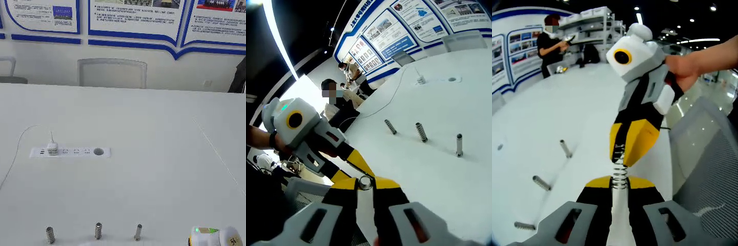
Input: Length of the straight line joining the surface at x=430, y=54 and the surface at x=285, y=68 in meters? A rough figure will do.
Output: 4.2 m
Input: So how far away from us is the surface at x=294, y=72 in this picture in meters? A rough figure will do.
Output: 2.6 m
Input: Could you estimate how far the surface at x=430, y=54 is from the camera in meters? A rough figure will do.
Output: 1.6 m
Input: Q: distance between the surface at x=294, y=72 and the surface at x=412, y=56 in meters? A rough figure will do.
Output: 3.4 m
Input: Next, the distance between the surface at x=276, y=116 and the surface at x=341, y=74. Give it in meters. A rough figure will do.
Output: 5.1 m
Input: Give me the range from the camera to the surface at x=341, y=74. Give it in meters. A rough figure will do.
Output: 4.6 m
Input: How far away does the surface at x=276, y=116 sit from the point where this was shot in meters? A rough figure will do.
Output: 0.1 m
